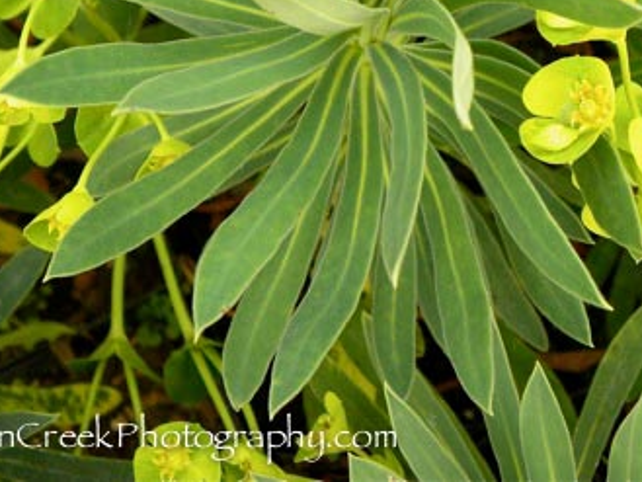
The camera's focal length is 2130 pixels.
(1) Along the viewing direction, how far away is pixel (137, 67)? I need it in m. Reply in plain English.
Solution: From the viewpoint of this photo, pixel (137, 67) is 0.464 m away.
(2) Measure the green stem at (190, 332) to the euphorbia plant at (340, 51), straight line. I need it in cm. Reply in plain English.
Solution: The segment joining the green stem at (190, 332) and the euphorbia plant at (340, 51) has a length of 10.8 cm.
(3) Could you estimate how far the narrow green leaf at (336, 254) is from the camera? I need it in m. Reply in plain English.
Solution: Measured from the camera, the narrow green leaf at (336, 254) is 0.471 m away.
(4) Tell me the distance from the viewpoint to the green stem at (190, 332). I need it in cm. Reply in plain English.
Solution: Looking through the camera, the green stem at (190, 332) is about 54.8 cm away.
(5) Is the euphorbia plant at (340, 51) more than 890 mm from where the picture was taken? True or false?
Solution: false
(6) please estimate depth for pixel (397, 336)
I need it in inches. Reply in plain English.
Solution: The range from the camera to pixel (397, 336) is 19.6 in.
